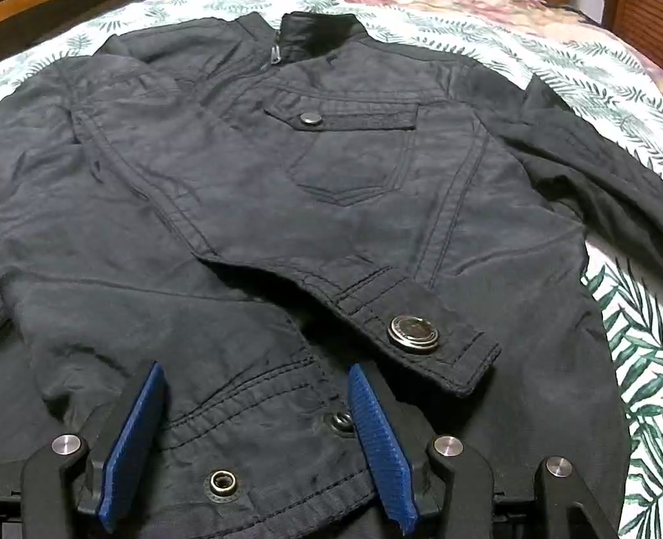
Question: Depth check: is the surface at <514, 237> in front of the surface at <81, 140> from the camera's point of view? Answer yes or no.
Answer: Yes.

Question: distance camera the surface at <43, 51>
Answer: ~499 mm.

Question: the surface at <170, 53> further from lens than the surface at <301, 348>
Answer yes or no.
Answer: Yes.

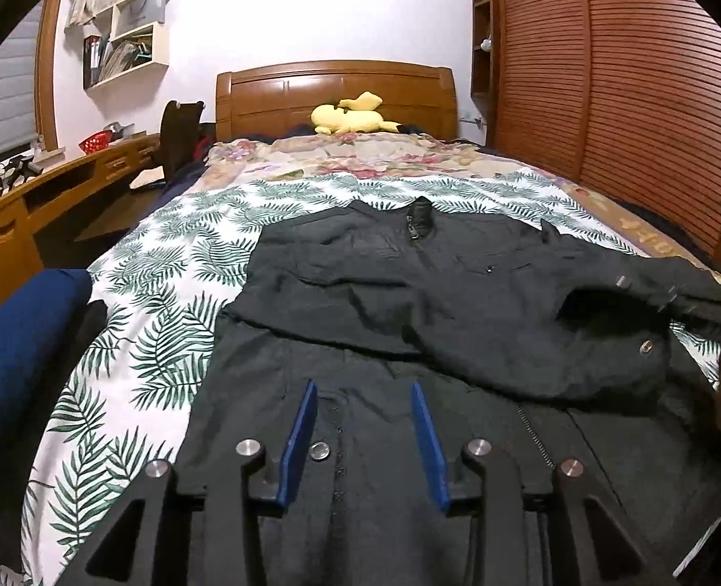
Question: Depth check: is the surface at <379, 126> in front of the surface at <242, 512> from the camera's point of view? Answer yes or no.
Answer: No.

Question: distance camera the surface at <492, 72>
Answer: ~1320 mm.

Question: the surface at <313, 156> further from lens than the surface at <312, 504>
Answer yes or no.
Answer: Yes.

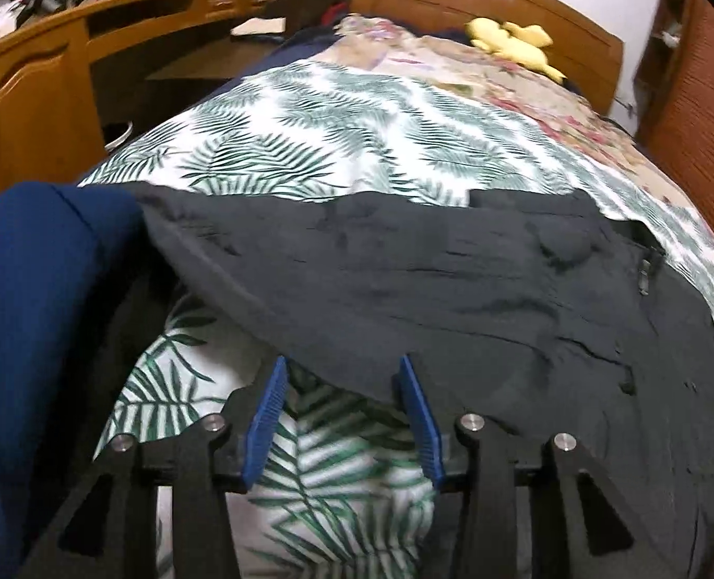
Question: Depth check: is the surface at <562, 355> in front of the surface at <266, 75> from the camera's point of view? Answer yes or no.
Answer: Yes.

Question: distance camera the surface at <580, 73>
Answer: ~1043 mm.

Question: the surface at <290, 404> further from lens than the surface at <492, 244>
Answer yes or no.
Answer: No.

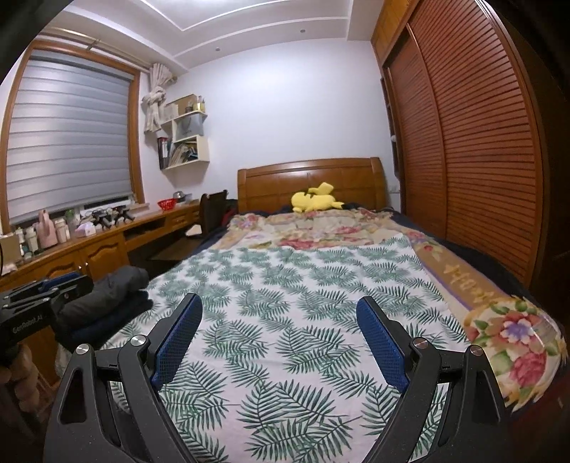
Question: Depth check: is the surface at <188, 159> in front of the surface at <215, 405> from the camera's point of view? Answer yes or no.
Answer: No.

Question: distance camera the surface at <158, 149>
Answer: ~2050 mm.

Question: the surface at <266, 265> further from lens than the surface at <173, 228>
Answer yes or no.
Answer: No.

